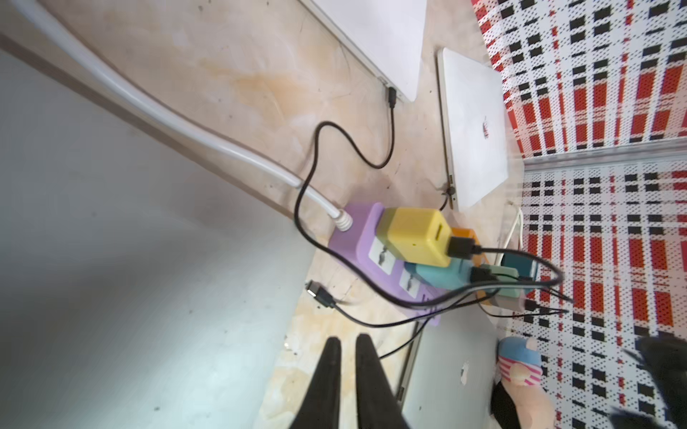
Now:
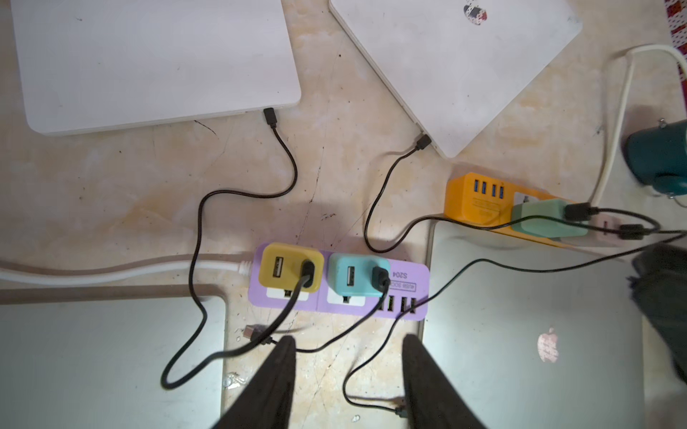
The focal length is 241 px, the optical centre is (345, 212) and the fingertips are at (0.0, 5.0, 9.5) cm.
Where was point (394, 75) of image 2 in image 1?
[453, 134]
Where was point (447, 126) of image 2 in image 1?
[464, 190]
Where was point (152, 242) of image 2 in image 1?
[260, 130]
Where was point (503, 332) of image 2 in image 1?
[450, 354]
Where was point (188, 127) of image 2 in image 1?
[334, 45]
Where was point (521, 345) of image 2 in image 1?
[454, 367]
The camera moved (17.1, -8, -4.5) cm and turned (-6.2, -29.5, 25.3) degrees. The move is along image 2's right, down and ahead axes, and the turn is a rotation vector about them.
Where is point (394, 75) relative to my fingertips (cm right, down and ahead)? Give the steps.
In image 1: (453, 134)
Lens distortion: small
Corrected for the turn = (453, 134) rotated by (6.2, 29.5, -25.3) degrees = (591, -38)
Parallax in x = 591 - 394 = 197 px
Pixels from centre = 591 - 345 = 246 px
Depth = (focal length * move right - pixels from centre * move ahead) / parallax = (241 * 17.1 - 246 * (-4.5)) / 197 = (4121.1 - (-1107)) / 197 = 5228.1 / 197 = 26.5 cm
Right of the camera ≈ 5.3 cm
Down from the camera ≈ -14.1 cm
Offset = (right, down, depth) - fingertips = (5.3, -14.1, 26.5) - (0.0, 5.0, 9.5) = (5.3, -19.1, 17.0) cm
Between the fingers? no
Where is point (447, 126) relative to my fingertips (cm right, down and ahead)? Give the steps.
In image 1: (464, 190)
Lens distortion: small
Corrected for the turn = (464, 190) rotated by (6.2, 29.5, -25.3) degrees = (654, 26)
Parallax in x = 654 - 447 = 207 px
Pixels from centre = 654 - 345 = 309 px
Depth = (focal length * move right - pixels from centre * move ahead) / parallax = (241 * 17.1 - 309 * (-4.5)) / 207 = (4121.1 - (-1390.5)) / 207 = 5511.6 / 207 = 26.6 cm
Right of the camera ≈ 11.2 cm
Down from the camera ≈ -8.9 cm
Offset = (right, down, depth) - fingertips = (11.2, -8.9, 26.6) - (0.0, 5.0, 9.5) = (11.2, -13.9, 17.1) cm
Between the fingers? no
